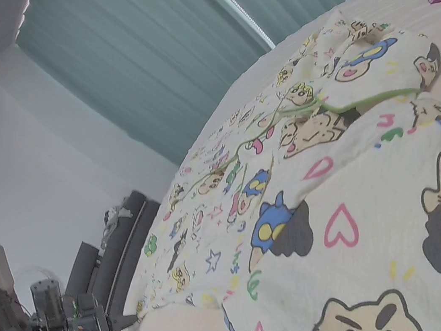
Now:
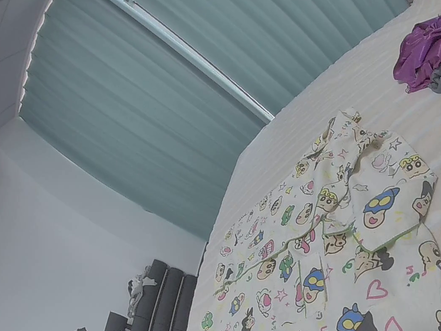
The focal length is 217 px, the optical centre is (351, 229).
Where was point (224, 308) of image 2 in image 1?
[166, 231]
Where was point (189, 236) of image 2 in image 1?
[169, 166]
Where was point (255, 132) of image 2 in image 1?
[252, 60]
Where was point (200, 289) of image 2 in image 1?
[158, 215]
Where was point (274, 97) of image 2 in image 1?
[280, 27]
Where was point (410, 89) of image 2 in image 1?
[434, 0]
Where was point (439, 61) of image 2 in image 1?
out of view
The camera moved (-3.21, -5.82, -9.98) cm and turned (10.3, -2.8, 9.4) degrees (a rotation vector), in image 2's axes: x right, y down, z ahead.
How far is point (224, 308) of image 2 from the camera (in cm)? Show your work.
In image 1: (166, 231)
Lens distortion: too large to triangulate
Depth ≈ 43.9 cm
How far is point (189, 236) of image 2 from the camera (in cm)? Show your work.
In image 1: (169, 166)
Lens distortion: too large to triangulate
Depth ≈ 215.9 cm
